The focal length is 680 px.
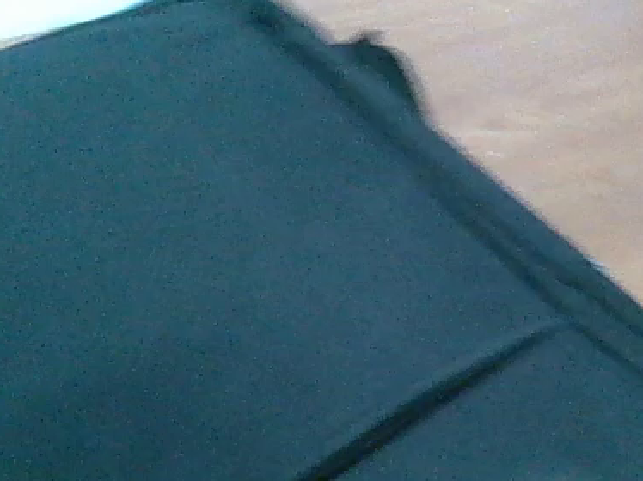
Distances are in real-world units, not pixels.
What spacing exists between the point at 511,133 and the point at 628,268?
0.418 ft

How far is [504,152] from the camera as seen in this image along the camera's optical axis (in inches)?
17.97

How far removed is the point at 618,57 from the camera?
0.526 meters

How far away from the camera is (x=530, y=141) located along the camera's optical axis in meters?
0.463

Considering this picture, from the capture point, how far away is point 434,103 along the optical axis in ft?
1.578

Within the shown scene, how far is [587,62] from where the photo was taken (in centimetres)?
51.9

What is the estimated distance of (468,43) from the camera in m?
0.525

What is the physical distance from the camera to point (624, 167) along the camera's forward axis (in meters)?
0.453

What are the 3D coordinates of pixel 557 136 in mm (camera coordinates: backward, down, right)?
(-468, -73, 167)

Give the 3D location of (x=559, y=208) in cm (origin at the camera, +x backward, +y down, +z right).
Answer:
(-42.8, -2.1, 15.5)

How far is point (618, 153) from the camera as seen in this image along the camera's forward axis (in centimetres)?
46.1

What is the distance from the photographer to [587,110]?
0.486 metres

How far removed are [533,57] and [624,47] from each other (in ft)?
0.269

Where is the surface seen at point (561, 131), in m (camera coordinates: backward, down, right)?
(-0.472, -0.077, 0.170)
